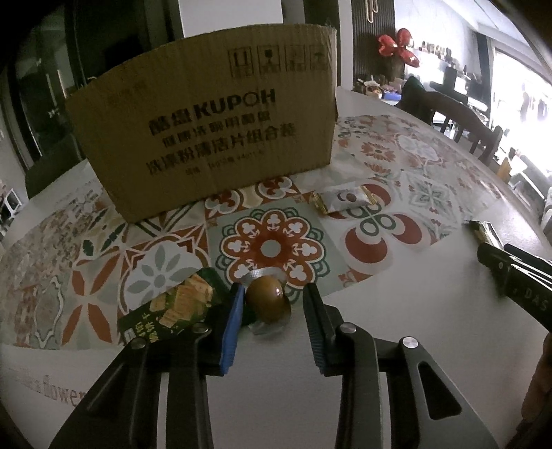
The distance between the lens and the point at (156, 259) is 0.16 meters.
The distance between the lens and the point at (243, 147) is 0.17 meters.
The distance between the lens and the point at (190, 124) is 0.14 meters.
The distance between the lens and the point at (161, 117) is 0.13 meters.
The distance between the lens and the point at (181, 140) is 0.15 meters.
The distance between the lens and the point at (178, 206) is 0.19 meters.
